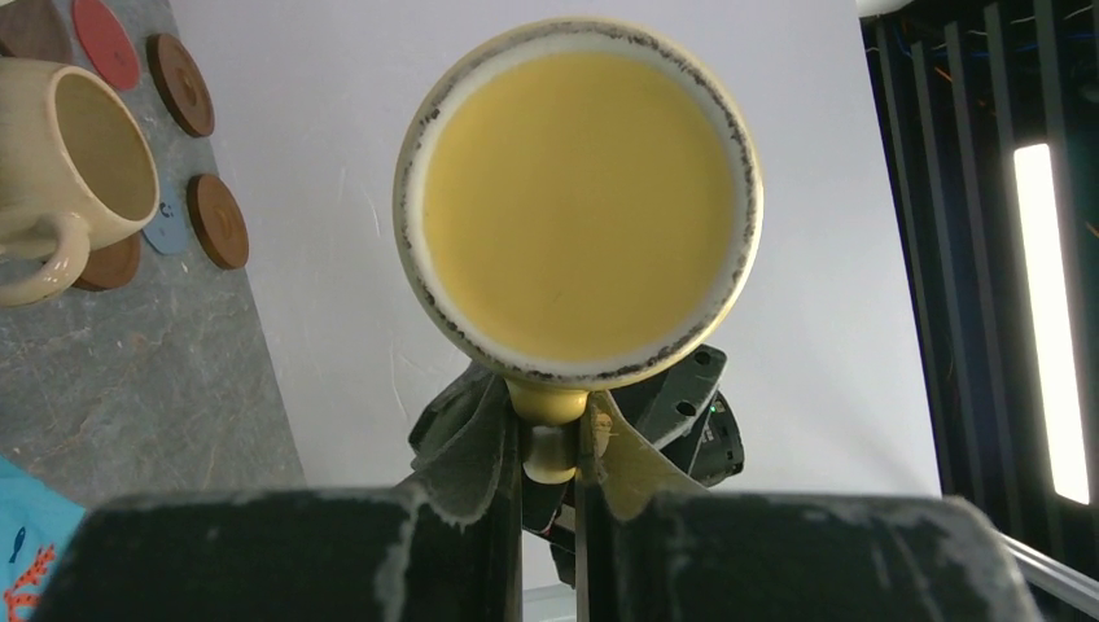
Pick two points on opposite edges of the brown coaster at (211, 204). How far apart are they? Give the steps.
True size ≈ 10.4 cm
Edge pixels: (199, 176), (236, 267)
Size in pixels = √((236 − 199)² + (267 − 176)²) = 98 px
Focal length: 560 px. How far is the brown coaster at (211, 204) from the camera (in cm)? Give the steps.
Depth = focal length × true size ÷ size in pixels = 560 × 10.4 ÷ 98 = 59.4 cm
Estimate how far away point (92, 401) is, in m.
0.379
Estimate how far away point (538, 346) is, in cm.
9.4
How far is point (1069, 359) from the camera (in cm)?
180.1
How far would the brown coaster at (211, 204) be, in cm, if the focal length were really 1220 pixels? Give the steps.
Depth = focal length × true size ÷ size in pixels = 1220 × 10.4 ÷ 98 = 129.5 cm
